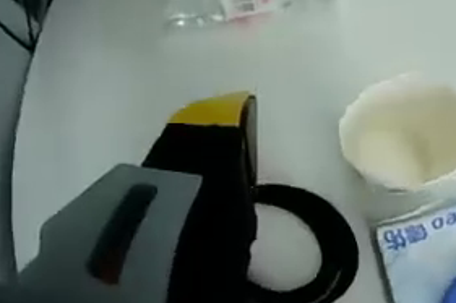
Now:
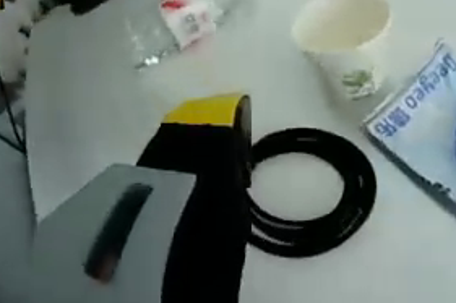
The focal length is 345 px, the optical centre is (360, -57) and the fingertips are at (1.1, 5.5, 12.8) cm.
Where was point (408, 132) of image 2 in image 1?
[416, 248]
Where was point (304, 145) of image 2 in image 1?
[298, 205]
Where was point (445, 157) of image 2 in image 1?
[428, 296]
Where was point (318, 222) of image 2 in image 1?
[285, 293]
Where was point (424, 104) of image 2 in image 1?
[451, 228]
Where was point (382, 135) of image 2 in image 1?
[386, 244]
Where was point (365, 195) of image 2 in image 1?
[336, 287]
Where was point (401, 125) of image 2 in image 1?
[413, 241]
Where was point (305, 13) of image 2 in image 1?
[371, 91]
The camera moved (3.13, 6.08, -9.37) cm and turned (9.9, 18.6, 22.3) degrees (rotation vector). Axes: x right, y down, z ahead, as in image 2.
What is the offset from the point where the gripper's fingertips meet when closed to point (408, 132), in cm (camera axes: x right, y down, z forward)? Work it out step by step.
Match in image 1: (416, 248)
Lens distortion: too large to triangulate
Depth by eye ≈ 22.5 cm
Right of the camera ≈ 3.5 cm
Down from the camera ≈ 14.0 cm
Offset = (right, down, depth) − fingertips = (3.5, 14.0, 22.5) − (1.1, 5.5, 12.8) = (2.4, 8.5, 9.7) cm
Would the fingertips close on that exact spot? no
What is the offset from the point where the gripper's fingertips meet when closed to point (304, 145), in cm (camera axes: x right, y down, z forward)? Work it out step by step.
Match in image 1: (298, 205)
Lens distortion: too large to triangulate
Depth by eye ≈ 22.2 cm
Right of the camera ≈ -4.2 cm
Down from the camera ≈ 15.1 cm
Offset = (right, down, depth) − fingertips = (-4.2, 15.1, 22.2) − (1.1, 5.5, 12.8) = (-5.3, 9.6, 9.4) cm
Would the fingertips close on that exact spot? no
